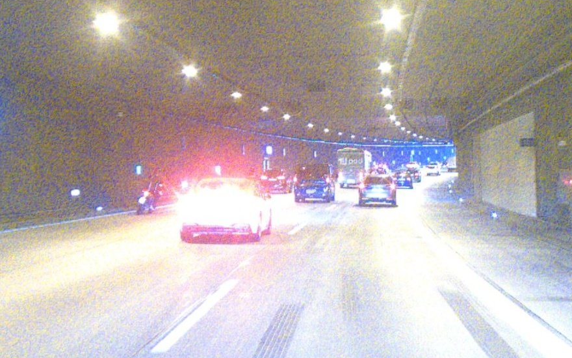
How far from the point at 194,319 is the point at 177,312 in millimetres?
523

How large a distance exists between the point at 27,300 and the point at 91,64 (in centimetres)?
2246

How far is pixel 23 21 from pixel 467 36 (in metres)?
12.0

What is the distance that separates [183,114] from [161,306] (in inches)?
1848

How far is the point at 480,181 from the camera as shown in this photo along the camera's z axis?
54.4 m

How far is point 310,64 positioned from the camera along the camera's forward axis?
118ft

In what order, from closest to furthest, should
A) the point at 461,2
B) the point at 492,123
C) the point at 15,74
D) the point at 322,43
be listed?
the point at 461,2 → the point at 322,43 → the point at 15,74 → the point at 492,123

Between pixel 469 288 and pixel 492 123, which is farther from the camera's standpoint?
pixel 492 123

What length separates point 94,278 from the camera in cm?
1552

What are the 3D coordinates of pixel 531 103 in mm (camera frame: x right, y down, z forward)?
(7998, -2348, 33749)

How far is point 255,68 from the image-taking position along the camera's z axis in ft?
121

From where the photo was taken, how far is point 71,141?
38664 mm

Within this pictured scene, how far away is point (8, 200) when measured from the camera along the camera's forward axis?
3195 cm

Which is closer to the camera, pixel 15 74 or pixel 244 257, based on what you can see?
pixel 244 257

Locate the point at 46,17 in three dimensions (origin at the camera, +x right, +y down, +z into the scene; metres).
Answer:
(-5.49, -3.54, 24.63)

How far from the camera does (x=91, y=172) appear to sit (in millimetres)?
40969

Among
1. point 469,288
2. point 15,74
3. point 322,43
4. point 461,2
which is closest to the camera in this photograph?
point 469,288

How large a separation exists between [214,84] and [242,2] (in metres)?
20.4

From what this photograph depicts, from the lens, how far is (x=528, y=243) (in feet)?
78.6

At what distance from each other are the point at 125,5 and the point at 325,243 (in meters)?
6.60

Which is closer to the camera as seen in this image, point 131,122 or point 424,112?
point 131,122

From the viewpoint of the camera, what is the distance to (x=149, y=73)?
125 feet

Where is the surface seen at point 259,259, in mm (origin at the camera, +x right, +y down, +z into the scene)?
(-474, 1366, 18785)
